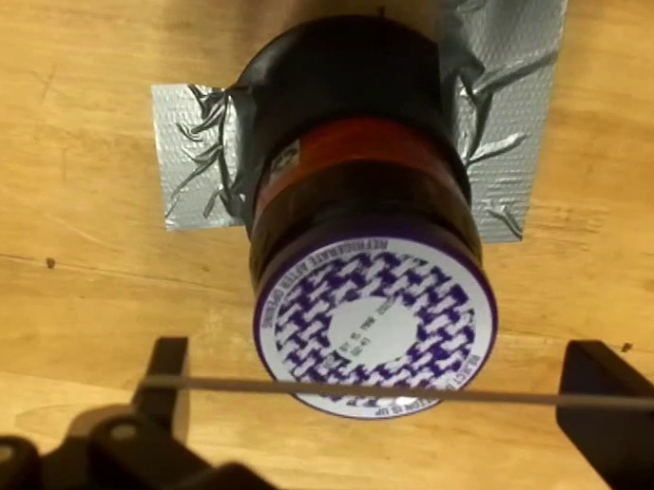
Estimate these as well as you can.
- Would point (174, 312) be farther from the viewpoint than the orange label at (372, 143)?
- Yes.
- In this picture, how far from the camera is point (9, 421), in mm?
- 387 millimeters.
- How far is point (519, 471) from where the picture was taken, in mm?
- 413 millimeters.
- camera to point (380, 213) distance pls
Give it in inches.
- 7.2 inches.
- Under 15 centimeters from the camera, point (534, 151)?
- No.
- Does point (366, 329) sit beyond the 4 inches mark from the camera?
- Yes.
